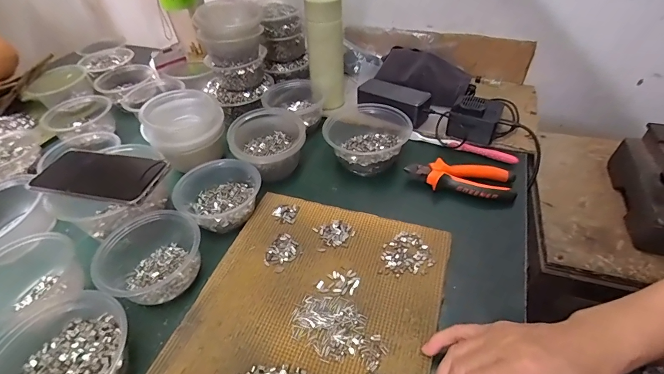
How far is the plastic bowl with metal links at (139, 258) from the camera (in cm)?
42.1
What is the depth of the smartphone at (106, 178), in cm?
44.1
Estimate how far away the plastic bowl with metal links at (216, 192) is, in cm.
48.5
